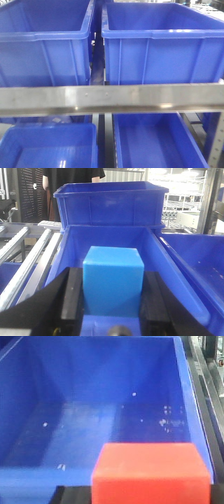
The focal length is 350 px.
From where the camera stands, is the spot at pixel (206, 386) or the spot at pixel (44, 441) closer?

The nearer one is the spot at pixel (44, 441).

Checking: how far is the spot at pixel (214, 352) from my camera right now (millimetres)?

1018 mm.

If you measured from the camera, would the spot at pixel (99, 420) or the spot at pixel (24, 480) be closer?

That's the spot at pixel (24, 480).

Which sits further from the lens, the spot at pixel (211, 346) or the spot at pixel (84, 460)?

The spot at pixel (211, 346).

